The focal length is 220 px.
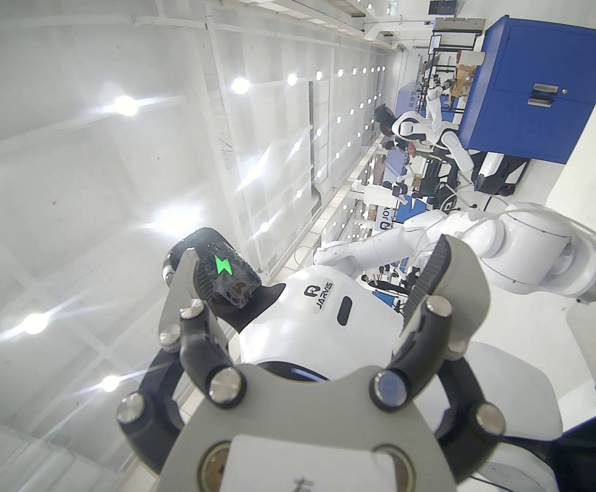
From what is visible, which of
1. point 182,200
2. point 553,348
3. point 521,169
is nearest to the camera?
point 553,348

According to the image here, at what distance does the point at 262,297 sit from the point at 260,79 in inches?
204.19

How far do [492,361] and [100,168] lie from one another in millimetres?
3901

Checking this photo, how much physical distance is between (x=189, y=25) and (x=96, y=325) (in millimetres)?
4574

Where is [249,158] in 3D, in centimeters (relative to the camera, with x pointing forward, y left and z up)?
(457.0, 117.1, 159.7)

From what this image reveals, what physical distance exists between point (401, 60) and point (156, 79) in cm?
772.8

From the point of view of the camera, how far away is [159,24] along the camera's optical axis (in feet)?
9.042

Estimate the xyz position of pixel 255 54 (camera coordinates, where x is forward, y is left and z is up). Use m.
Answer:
(4.199, 1.024, 3.549)

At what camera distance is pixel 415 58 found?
6913 mm

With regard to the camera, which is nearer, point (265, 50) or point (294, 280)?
point (294, 280)

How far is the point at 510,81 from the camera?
3.282 ft

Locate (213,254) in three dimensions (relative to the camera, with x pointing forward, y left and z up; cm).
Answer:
(53.6, 22.6, -4.5)

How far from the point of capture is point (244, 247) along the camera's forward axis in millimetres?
4836

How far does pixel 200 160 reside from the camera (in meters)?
3.708

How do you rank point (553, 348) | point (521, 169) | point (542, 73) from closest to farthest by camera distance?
point (542, 73) < point (553, 348) < point (521, 169)

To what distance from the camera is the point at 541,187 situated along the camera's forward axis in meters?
1.566

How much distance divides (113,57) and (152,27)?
729 millimetres

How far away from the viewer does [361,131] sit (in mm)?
7976

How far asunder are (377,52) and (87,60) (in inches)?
336.39

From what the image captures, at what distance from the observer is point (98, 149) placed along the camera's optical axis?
2.571m

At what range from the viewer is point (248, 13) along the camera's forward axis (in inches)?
154.68

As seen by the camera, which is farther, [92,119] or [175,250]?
[92,119]

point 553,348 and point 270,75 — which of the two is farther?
point 270,75
